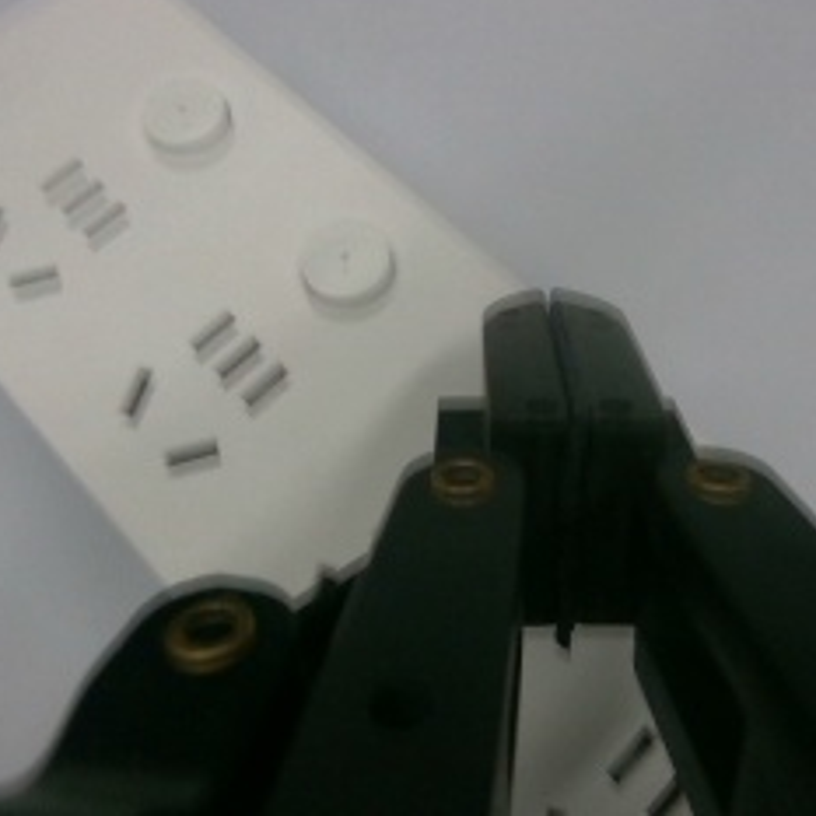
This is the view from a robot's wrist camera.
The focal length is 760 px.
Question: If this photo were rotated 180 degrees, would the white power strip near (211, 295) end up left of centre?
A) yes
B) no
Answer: B

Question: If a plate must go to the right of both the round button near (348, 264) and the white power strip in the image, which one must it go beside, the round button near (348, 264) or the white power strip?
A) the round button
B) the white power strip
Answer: A

